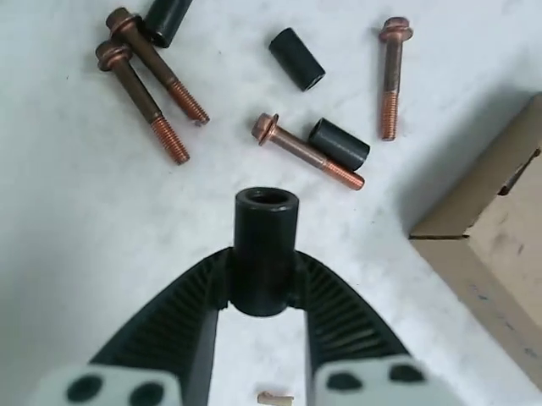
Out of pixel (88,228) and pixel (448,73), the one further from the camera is pixel (448,73).
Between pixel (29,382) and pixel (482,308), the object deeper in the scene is pixel (482,308).
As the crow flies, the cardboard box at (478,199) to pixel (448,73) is 9 cm.
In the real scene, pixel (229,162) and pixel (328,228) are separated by 7 cm, point to point.
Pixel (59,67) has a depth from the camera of 20 cm.
